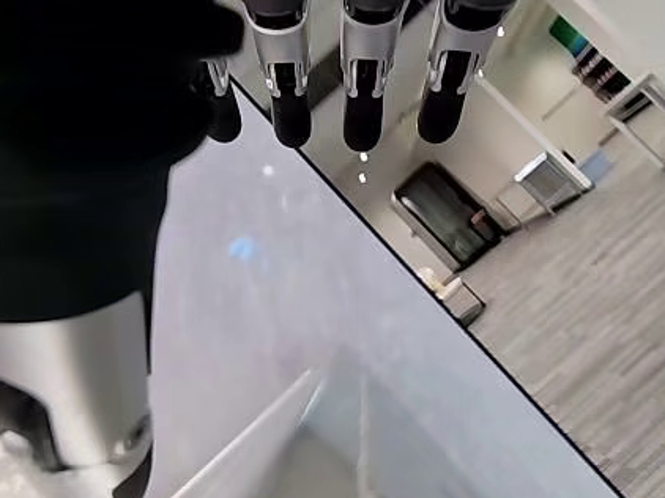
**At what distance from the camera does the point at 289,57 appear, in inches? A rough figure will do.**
7 inches.

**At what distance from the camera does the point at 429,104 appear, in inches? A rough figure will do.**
6 inches.

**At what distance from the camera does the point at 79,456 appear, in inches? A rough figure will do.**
3 inches.

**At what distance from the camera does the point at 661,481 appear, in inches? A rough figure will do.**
42 inches.

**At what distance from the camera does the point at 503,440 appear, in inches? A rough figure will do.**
8 inches.

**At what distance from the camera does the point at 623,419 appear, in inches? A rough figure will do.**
52 inches.

